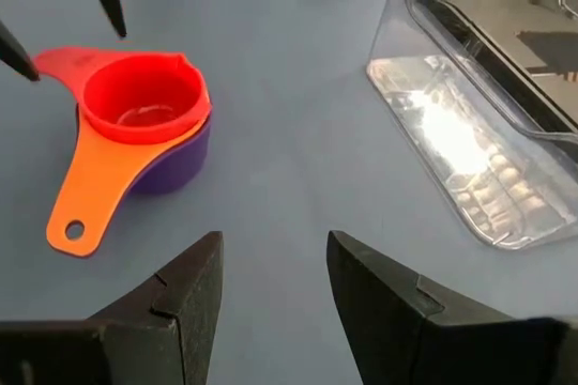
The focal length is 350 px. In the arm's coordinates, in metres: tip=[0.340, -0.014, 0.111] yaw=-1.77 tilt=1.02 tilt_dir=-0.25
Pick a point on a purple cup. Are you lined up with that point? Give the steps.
Purple cup: pixel (178, 160)
Going straight down, the gripper lands at: (253, 351)
Gap right in the picture ~ -0.054 m
Gap up in the picture ~ 0.104 m
Picture right, in the arm's axes = (cos(yaw), sin(yaw)) = (cos(-1.77), sin(-1.77)) = (-0.198, -0.980)
Picture up, in the arm's axes = (-sin(yaw), cos(yaw)) = (0.980, -0.198)
Move = gap right * picture right + gap up * picture up = -0.054 * (-0.198, -0.980) + 0.104 * (0.980, -0.198) = (0.113, 0.032) m
New position = tip + move = (0.340, -0.014) + (0.113, 0.032) = (0.453, 0.018) m
Distance to move = sqrt(0.113**2 + 0.032**2) = 0.117 m
Lined up (within 0.02 m)? 0.117 >= 0.02, so no
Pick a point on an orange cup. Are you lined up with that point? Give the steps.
Orange cup: pixel (99, 187)
Going straight down, the gripper lands at: (253, 351)
Gap right in the picture ~ -0.091 m
Gap up in the picture ~ 0.066 m
Picture right, in the arm's axes = (cos(yaw), sin(yaw)) = (cos(-1.77), sin(-1.77)) = (-0.198, -0.980)
Picture up, in the arm's axes = (-sin(yaw), cos(yaw)) = (0.980, -0.198)
Move = gap right * picture right + gap up * picture up = -0.091 * (-0.198, -0.980) + 0.066 * (0.980, -0.198) = (0.083, 0.076) m
New position = tip + move = (0.340, -0.014) + (0.083, 0.076) = (0.423, 0.062) m
Distance to move = sqrt(0.083**2 + 0.076**2) = 0.113 m
Lined up (within 0.02 m)? 0.113 >= 0.02, so no
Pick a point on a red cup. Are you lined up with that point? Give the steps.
Red cup: pixel (141, 98)
Going straight down, the gripper lands at: (253, 351)
Gap right in the picture ~ -0.085 m
Gap up in the picture ~ 0.150 m
Picture right, in the arm's axes = (cos(yaw), sin(yaw)) = (cos(-1.77), sin(-1.77)) = (-0.198, -0.980)
Picture up, in the arm's axes = (-sin(yaw), cos(yaw)) = (0.980, -0.198)
Move = gap right * picture right + gap up * picture up = -0.085 * (-0.198, -0.980) + 0.150 * (0.980, -0.198) = (0.164, 0.054) m
New position = tip + move = (0.340, -0.014) + (0.164, 0.054) = (0.504, 0.040) m
Distance to move = sqrt(0.164**2 + 0.054**2) = 0.173 m
Lined up (within 0.02 m)? 0.173 >= 0.02, so no
